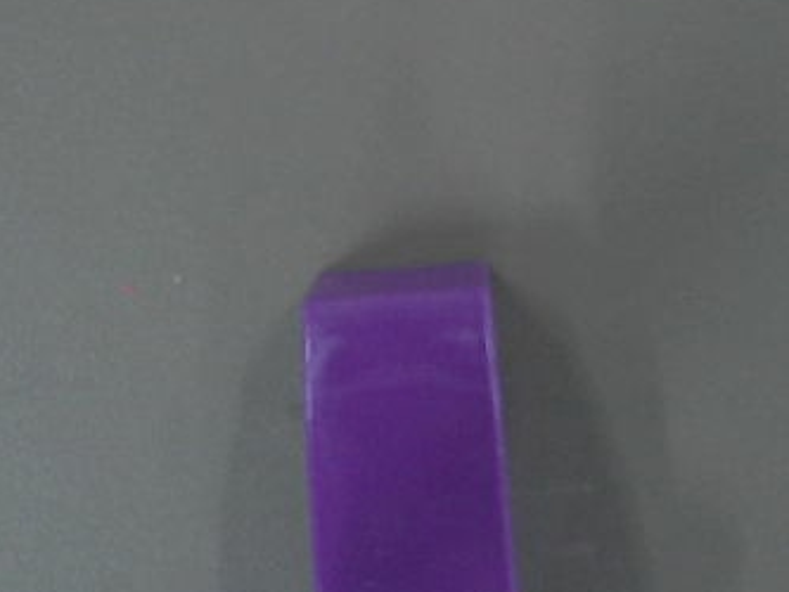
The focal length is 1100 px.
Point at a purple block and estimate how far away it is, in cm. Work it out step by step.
Location: (401, 356)
Opposite edges: (313, 515), (505, 501)
Apparent size = √((505 − 313)² + (515 − 501)²) = 193 px
Physical size ≈ 2.9 cm
Depth = focal length × physical size ÷ apparent size = 1100 × 2.9 ÷ 193 = 16.5 cm
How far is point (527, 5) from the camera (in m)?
0.194
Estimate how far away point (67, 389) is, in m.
0.207
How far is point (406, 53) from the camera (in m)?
0.196
